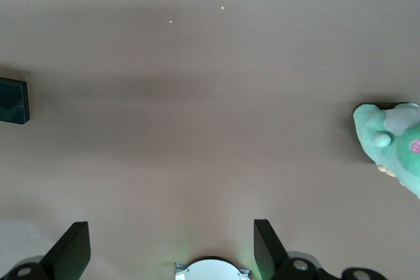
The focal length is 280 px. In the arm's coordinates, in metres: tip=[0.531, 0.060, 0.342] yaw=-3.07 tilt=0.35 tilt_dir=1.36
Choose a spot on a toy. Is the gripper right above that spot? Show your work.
Toy: pixel (394, 145)
Going straight down, the gripper lands at: (201, 70)
Gap right in the image ≈ 0.284 m
Gap up in the image ≈ -0.081 m
Image right, in the arm's axes = (cos(yaw), sin(yaw)) = (cos(-3.07), sin(-3.07)) = (-0.997, -0.072)
Image up, in the arm's axes = (-sin(yaw), cos(yaw)) = (0.072, -0.997)
Move = gap right × image right + gap up × image up = 0.284 × (-0.997, -0.072) + (-0.081) × (0.072, -0.997) = (-0.289, 0.060) m
Target = tip + move = (0.531, 0.060) + (-0.289, 0.060) = (0.242, 0.120) m
Distance to move = √((-0.289)² + 0.060²) = 0.295 m
Lined up (within 0.02 m)? 0.295 ≥ 0.02, so no
